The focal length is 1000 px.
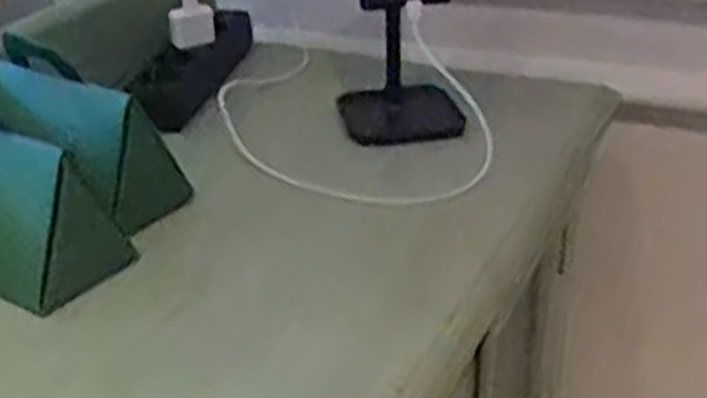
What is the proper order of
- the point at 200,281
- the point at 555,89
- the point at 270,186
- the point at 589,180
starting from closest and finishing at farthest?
the point at 200,281
the point at 270,186
the point at 555,89
the point at 589,180

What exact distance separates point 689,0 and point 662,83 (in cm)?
7.8

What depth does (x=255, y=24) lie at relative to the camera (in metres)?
1.04

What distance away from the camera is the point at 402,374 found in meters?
0.54

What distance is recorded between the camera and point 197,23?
34.74 inches

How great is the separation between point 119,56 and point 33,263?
1.121 ft

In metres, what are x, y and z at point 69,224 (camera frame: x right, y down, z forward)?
(-0.170, 0.015, 0.590)

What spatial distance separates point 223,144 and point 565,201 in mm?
492

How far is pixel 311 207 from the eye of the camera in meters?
0.68

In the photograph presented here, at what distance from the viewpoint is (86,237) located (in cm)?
60.2

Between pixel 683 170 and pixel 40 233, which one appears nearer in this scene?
pixel 40 233

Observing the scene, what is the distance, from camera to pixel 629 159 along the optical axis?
41.01 inches

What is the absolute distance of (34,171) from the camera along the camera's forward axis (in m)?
0.58

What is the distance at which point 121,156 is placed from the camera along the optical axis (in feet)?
2.14

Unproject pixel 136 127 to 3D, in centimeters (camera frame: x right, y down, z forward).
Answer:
(-14.5, -4.8, 66.1)

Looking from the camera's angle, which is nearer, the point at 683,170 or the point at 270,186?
the point at 270,186

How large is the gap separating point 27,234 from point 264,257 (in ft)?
0.48

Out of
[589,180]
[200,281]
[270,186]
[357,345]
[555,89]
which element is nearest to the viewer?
[357,345]

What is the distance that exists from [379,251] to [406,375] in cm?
9.7

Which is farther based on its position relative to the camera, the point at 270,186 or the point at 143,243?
the point at 270,186

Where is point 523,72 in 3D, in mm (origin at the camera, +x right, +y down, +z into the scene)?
(168, -125, 1003)

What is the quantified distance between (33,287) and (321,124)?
1.034ft

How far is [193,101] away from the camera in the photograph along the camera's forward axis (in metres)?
0.81
